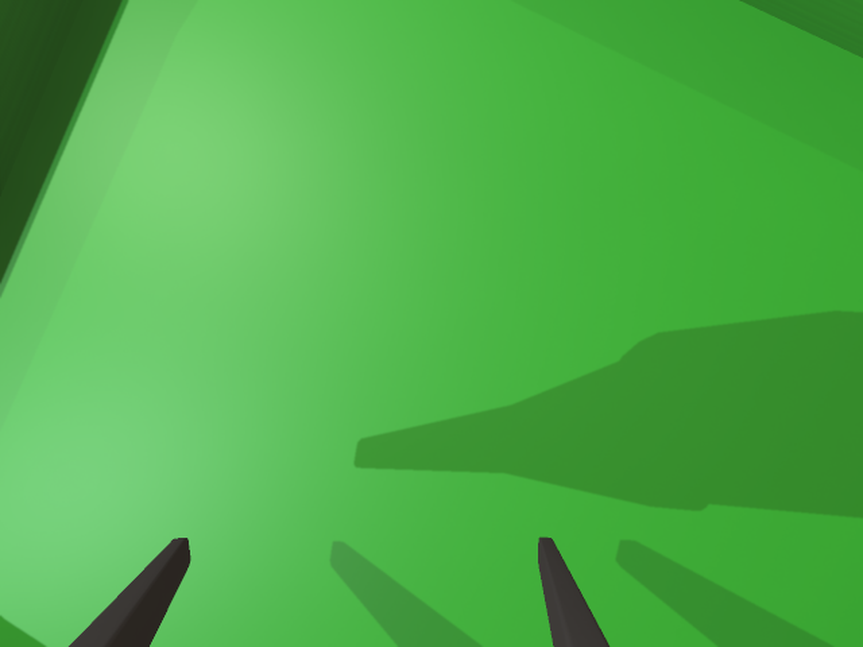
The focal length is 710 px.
lateral gap from the fingertips to the tray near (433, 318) (cm; positive means left)	-1.5
distance camera to the tray (cm)	19.1
gripper line-up move for point (478, 95) (cm; positive means left and down)	-2.7, -10.0
horizontal and vertical gripper correction for point (677, 638) (cm; use signs: + is left and down)	-8.0, 3.6
